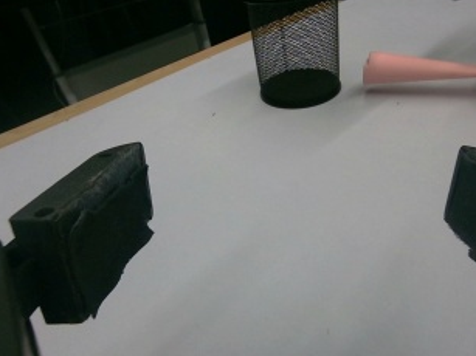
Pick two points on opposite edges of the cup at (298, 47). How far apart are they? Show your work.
True size ~ 7.8 cm
Edges: (252, 48), (338, 47)
Apparent size = sqrt((338 - 252)**2 + (48 - 47)**2) = 86 px
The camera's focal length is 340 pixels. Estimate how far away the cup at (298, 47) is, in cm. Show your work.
Distance from the camera = focal length * true size / apparent size = 340 * 7.8 / 86 = 30.8 cm
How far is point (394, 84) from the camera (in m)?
0.33
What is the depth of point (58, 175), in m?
0.28
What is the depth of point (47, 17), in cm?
140.5
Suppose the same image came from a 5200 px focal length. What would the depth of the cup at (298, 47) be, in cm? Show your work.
Distance from the camera = focal length * true size / apparent size = 5200 * 7.8 / 86 = 471.6 cm
